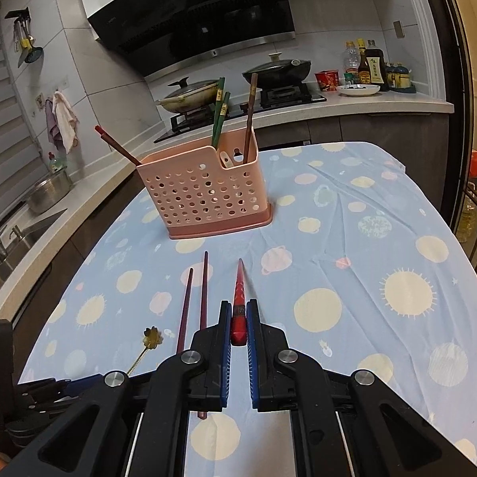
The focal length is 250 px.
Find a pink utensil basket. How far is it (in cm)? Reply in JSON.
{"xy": [199, 196], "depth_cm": 36.5}
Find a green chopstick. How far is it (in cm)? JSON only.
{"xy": [219, 123], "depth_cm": 34.0}
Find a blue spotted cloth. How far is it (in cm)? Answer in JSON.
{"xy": [356, 266], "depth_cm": 27.4}
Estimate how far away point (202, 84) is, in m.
0.950
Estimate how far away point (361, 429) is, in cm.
4.6
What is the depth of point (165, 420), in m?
0.048
